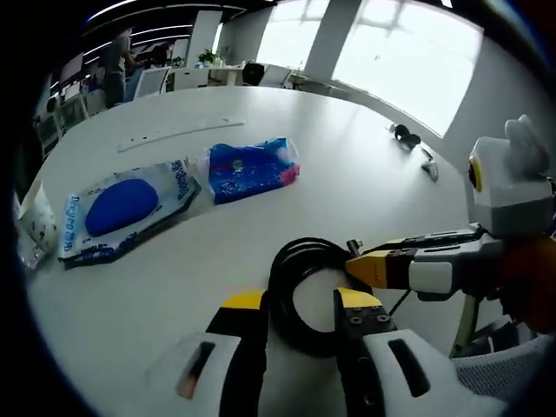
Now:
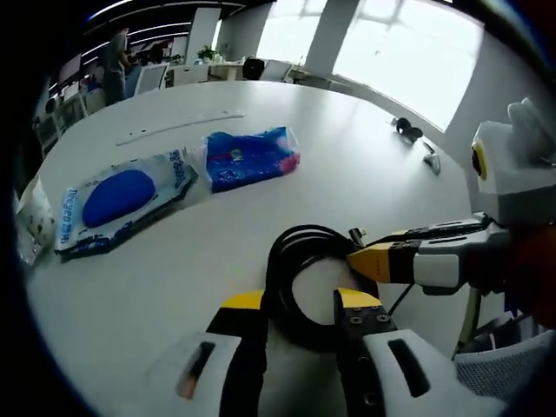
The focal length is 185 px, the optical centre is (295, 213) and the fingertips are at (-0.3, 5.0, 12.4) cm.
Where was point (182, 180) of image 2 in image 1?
[185, 191]
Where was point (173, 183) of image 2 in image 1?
[176, 194]
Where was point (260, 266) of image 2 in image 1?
[262, 276]
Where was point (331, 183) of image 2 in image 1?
[330, 192]
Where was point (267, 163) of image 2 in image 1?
[267, 175]
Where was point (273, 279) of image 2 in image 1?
[275, 287]
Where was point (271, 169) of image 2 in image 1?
[272, 181]
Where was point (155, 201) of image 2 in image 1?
[158, 212]
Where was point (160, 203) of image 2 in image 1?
[164, 215]
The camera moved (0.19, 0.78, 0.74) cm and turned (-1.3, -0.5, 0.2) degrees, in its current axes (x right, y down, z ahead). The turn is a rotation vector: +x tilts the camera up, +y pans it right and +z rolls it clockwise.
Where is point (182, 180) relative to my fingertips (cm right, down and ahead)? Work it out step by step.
Match in image 1: (185, 191)
Lens distortion: too large to triangulate
Estimated depth ≈ 16.4 cm
Right of the camera ≈ -11.9 cm
Down from the camera ≈ -3.5 cm
Offset = (right, down, depth) - fingertips = (-11.9, -3.5, 16.4) - (-0.3, 5.0, 12.4) = (-11.6, -8.5, 4.0) cm
Is that point where the fingertips would close? no
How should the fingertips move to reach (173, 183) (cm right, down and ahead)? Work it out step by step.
Match in image 1: (176, 194)
Lens distortion: too large to triangulate
Estimated depth ≈ 16.7 cm
Right of the camera ≈ -13.3 cm
Down from the camera ≈ -3.3 cm
Offset = (right, down, depth) - fingertips = (-13.3, -3.3, 16.7) - (-0.3, 5.0, 12.4) = (-13.0, -8.3, 4.3) cm
Is that point where the fingertips would close? no
